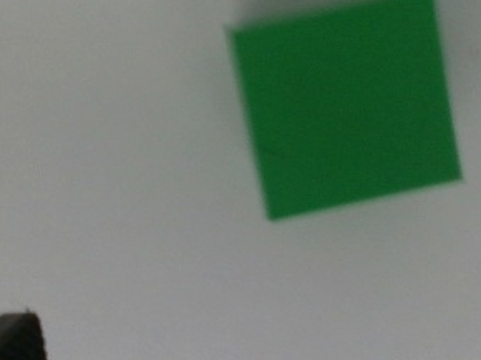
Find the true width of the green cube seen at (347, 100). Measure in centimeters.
4.6

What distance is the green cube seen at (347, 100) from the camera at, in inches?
6.8

